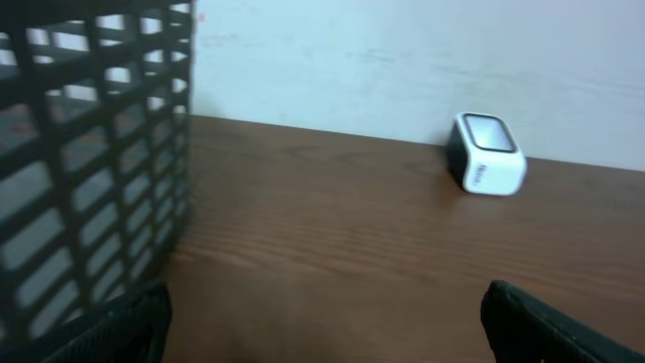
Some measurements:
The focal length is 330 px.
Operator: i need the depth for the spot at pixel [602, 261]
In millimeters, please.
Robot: 396 mm.
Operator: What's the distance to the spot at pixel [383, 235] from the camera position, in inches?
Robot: 15.1 in.
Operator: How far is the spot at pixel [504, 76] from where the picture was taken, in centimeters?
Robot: 55.3 cm.
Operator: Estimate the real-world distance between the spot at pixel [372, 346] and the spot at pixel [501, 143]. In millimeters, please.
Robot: 368 mm.
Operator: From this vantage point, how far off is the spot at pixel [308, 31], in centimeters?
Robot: 51.1 cm.
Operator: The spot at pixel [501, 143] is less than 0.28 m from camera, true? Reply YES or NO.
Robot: NO.
